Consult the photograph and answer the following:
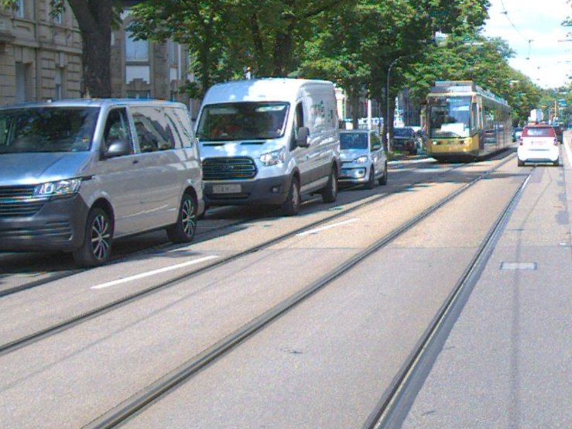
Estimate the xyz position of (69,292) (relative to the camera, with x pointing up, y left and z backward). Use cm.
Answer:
(-71, 208, -1269)

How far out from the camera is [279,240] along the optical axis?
17.8 meters

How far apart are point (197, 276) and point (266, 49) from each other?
108 feet

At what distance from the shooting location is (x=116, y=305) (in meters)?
11.7

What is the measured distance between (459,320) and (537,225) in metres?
8.90

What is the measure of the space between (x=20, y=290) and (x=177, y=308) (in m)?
2.55

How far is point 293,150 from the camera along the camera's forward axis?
2293 cm

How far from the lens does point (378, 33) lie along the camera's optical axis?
74550 millimetres

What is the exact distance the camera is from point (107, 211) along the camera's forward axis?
598 inches

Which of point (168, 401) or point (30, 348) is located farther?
point (30, 348)

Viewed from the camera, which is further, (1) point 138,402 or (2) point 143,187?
(2) point 143,187

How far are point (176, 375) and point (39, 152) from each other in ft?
25.1

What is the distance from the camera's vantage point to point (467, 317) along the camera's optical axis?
9924mm

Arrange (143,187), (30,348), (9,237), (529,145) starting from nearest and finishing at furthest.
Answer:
1. (30,348)
2. (9,237)
3. (143,187)
4. (529,145)

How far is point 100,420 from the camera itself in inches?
275

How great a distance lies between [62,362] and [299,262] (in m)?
6.09

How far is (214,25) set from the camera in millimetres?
37493

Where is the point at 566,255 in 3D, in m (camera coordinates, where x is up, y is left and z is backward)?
(-0.47, -3.25, -14.34)

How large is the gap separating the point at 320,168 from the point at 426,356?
648 inches

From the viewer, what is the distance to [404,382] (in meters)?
7.57

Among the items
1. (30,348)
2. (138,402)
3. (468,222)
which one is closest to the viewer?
(138,402)

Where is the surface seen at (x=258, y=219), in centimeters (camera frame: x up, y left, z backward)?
(-8, 46, -2212)
